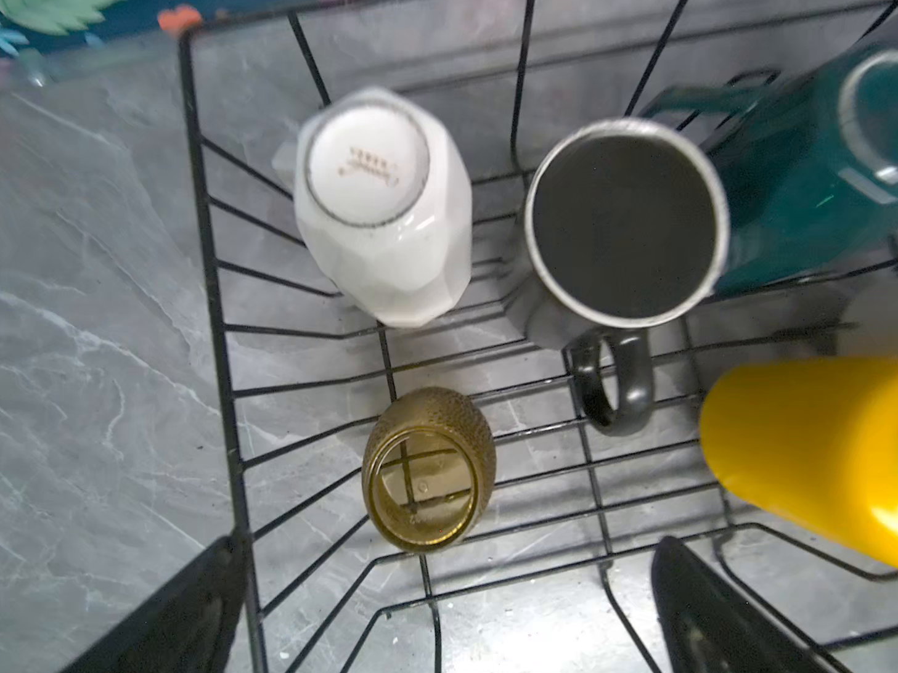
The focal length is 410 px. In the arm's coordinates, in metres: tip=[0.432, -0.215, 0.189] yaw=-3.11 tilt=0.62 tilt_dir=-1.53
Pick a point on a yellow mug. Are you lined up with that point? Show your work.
Yellow mug: at (894, 453)
Where the gripper would land if lowered vertically: (447, 456)
Error right in the picture ≈ 0.162 m
Error up in the picture ≈ 0.016 m
Picture right, in the arm's axes = (cos(yaw), sin(yaw)) = (cos(-3.11), sin(-3.11)) = (-1.000, -0.032)
Picture up, in the arm's axes = (-sin(yaw), cos(yaw)) = (0.032, -1.000)
Move = error right * picture right + error up * picture up = 0.162 * (-1.000, -0.032) + 0.016 * (0.032, -1.000) = (-0.161, -0.021) m
Target = tip + move = (0.432, -0.215) + (-0.161, -0.021) = (0.271, -0.236) m
Distance to move = sqrt((-0.161)^2 + (-0.021)^2) = 0.162 m
Lined up (within 0.02 m)? 0.162 >= 0.02, so no
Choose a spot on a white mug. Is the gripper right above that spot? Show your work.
White mug: at (381, 193)
Where the gripper would land if lowered vertically: (447, 456)
Error right in the picture ≈ -0.024 m
Error up in the picture ≈ 0.103 m
Picture right, in the arm's axes = (cos(yaw), sin(yaw)) = (cos(-3.11), sin(-3.11)) = (-1.000, -0.032)
Picture up, in the arm's axes = (-sin(yaw), cos(yaw)) = (0.032, -1.000)
Move = error right * picture right + error up * picture up = -0.024 * (-1.000, -0.032) + 0.103 * (0.032, -1.000) = (0.027, -0.102) m
Target = tip + move = (0.432, -0.215) + (0.027, -0.102) = (0.459, -0.317) m
Distance to move = sqrt(0.027^2 + (-0.102)^2) = 0.106 m
Lined up (within 0.02 m)? 0.106 >= 0.02, so no
